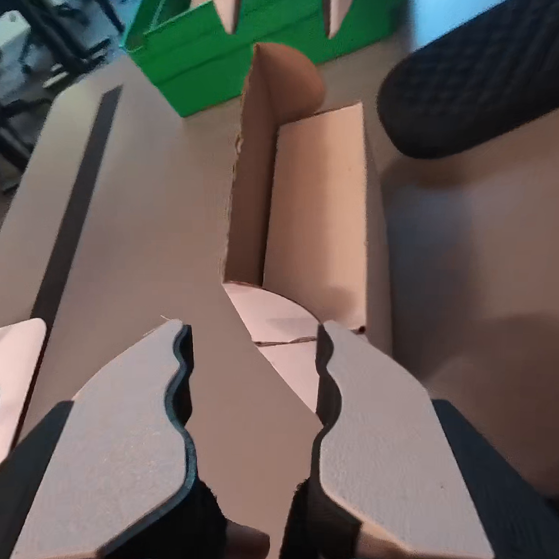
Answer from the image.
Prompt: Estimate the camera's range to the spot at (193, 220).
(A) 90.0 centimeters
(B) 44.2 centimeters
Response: B

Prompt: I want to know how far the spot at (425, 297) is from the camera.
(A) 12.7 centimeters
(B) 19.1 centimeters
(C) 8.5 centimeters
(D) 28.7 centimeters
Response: D

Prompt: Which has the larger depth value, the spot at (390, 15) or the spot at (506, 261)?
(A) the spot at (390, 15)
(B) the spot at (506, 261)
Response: A

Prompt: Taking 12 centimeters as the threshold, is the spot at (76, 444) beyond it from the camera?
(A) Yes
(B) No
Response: B

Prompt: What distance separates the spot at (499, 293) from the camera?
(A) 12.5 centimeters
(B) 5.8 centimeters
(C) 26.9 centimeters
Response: C

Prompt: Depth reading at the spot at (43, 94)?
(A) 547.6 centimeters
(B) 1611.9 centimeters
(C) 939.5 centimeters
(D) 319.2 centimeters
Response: D

